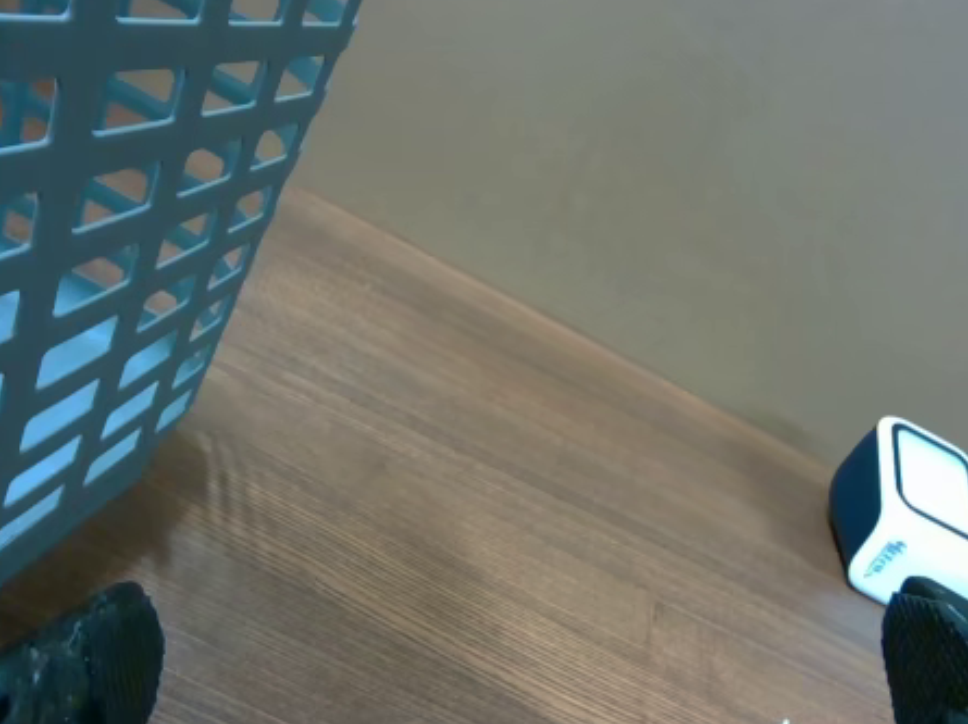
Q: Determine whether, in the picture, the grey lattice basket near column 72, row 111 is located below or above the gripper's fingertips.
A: above
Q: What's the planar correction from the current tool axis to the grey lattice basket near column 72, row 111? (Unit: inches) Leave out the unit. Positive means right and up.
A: [-3.3, 2.3]
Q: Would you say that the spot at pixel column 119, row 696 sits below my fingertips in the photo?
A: yes
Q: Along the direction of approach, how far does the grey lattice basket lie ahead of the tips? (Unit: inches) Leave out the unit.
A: 2.6
